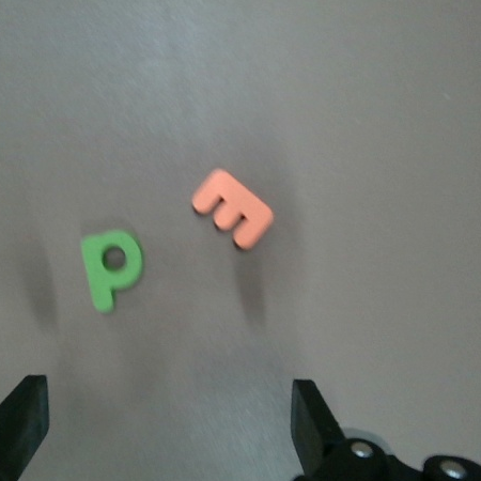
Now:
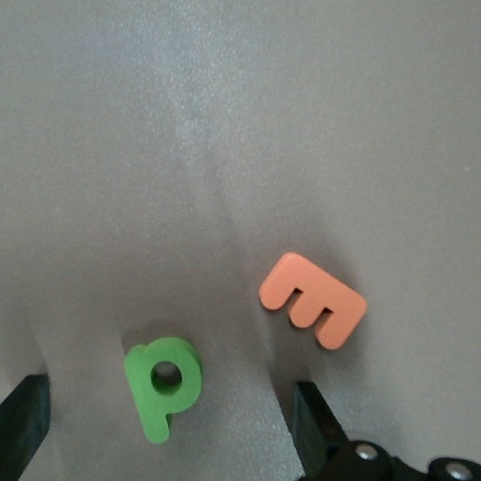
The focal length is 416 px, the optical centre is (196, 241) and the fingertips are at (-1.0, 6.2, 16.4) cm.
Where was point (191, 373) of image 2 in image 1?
[134, 256]
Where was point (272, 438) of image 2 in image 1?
[194, 319]
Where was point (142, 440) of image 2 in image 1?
[90, 307]
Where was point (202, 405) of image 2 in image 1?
[141, 287]
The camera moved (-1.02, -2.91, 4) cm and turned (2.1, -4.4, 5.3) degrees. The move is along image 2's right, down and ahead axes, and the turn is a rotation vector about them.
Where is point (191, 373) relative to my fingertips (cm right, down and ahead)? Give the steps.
Same point in image 1: (134, 256)
Lens distortion: small
Without the rotation = (134, 256) rotated by (-2.1, 4.4, -5.3) degrees = (169, 275)
Parallax in y = 275 − 373 = -98 px
Pixels from centre = 275 − 241 = 34 px
Depth = (focal length × move down − pixels from centre × move ahead) ÷ parallax = (416 × (-2.91) − 34 × 4) ÷ (-98) = (-1210.56 − 136) ÷ (-98) = -1346.56 ÷ (-98) = 13.7 cm
Right of the camera = (x − centre x) × depth ÷ focal length = (191 − 196) × 13.7 ÷ 416 = -0.2 cm
Down from the camera = (y − centre y) × depth ÷ focal length = (373 − 241) × 13.7 ÷ 416 = 4.3 cm
From the fingertips = (right, down, depth) − fingertips = (-0.2, 4.3, 13.7) − (-1.0, 6.2, 16.4) = (0.8, -1.9, -2.7) cm
Would the fingertips close on that exact spot? no
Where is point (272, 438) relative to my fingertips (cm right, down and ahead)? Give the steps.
Same point in image 1: (194, 319)
Lens distortion: small
Without the rotation = (194, 319) rotated by (-2.1, 4.4, -5.3) degrees = (234, 334)
Parallax in y = 334 − 438 = -104 px
Pixels from centre = 334 − 241 = 93 px
Depth = (focal length × move down − pixels from centre × move ahead) ÷ parallax = (416 × (-2.91) − 93 × 4) ÷ (-104) = (-1210.56 − 372) ÷ (-104) = -1582.56 ÷ (-104) = 15.2 cm
Right of the camera = (x − centre x) × depth ÷ focal length = (272 − 196) × 15.2 ÷ 416 = 2.8 cm
Down from the camera = (y − centre y) × depth ÷ focal length = (438 − 241) × 15.2 ÷ 416 = 7.2 cm
From the fingertips = (right, down, depth) − fingertips = (2.8, 7.2, 15.2) − (-1.0, 6.2, 16.4) = (3.8, 1.0, -1.2) cm
Would the fingertips close on that exact spot? maybe
